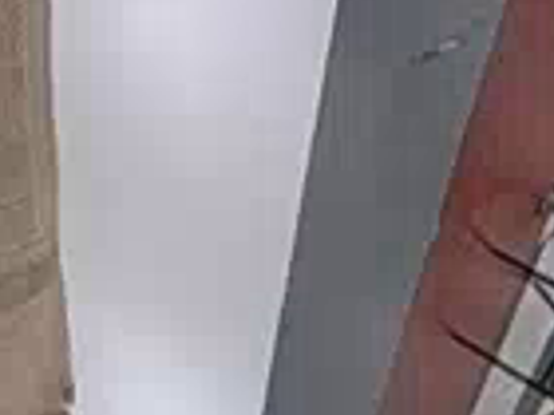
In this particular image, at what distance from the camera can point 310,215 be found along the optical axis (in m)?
2.371

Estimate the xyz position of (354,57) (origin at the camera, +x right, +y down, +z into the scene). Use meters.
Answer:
(0.175, -0.359, 2.070)

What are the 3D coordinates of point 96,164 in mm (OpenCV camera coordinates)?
(-101, -24, 467)

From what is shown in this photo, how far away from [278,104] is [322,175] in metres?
1.738

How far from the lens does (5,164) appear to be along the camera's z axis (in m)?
0.394

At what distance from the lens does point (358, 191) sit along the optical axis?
8.142 feet

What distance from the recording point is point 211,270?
0.609m

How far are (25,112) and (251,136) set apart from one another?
0.195 m

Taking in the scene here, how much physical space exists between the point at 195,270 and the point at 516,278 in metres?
3.530

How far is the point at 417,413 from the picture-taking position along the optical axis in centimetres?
412.5

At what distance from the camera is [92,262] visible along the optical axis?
0.512m

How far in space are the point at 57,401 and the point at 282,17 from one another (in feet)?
0.902

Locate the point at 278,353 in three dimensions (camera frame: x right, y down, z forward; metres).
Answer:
(-0.007, 0.453, 2.752)

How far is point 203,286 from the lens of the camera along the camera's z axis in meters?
0.613

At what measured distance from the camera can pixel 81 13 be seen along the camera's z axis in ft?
1.307

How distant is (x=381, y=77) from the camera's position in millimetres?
2212
